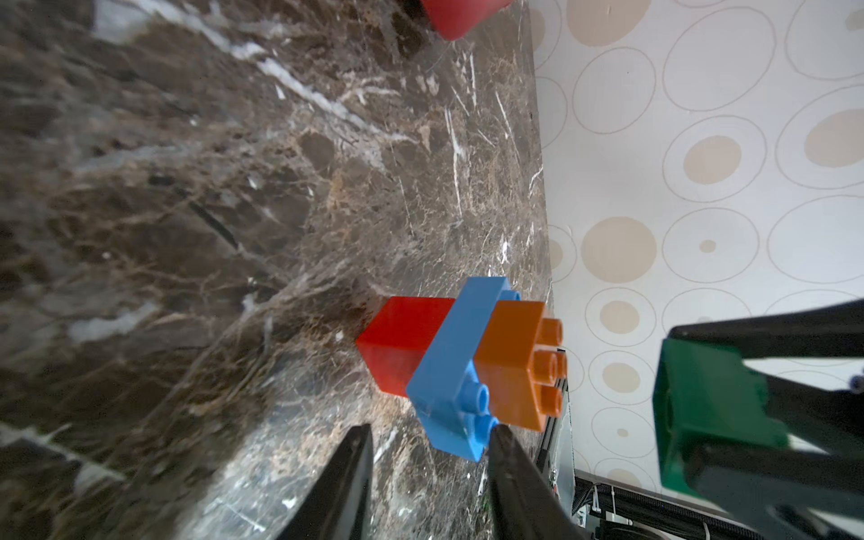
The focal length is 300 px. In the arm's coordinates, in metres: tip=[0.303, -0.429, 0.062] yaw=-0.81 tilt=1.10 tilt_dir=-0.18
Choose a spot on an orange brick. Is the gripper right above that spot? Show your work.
Orange brick: at (520, 364)
Going straight down, the gripper lands at: (323, 410)
Error right in the picture ≈ 0.015 m
Error up in the picture ≈ 0.023 m
Picture right, in the arm's axes = (cos(yaw), sin(yaw)) = (cos(-0.81), sin(-0.81)) = (0.689, -0.724)
Picture up, in the arm's axes = (-sin(yaw), cos(yaw)) = (0.724, 0.689)
Move = error right × picture right + error up × picture up = 0.015 × (0.689, -0.724) + 0.023 × (0.724, 0.689) = (0.027, 0.005) m
Target = tip + move = (0.303, -0.429) + (0.027, 0.005) = (0.330, -0.424) m
Length of the move = √(0.027² + 0.005²) = 0.027 m
Lined up (within 0.02 m)? 0.027 ≥ 0.02, so no
